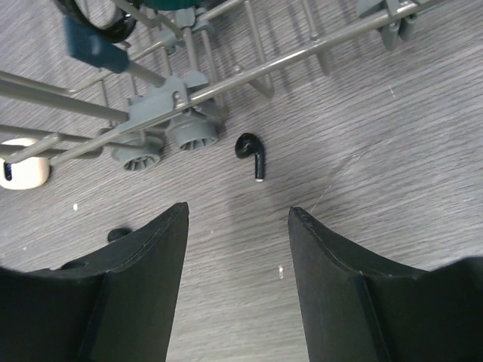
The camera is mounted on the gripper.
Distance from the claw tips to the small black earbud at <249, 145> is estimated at 0.056 metres.
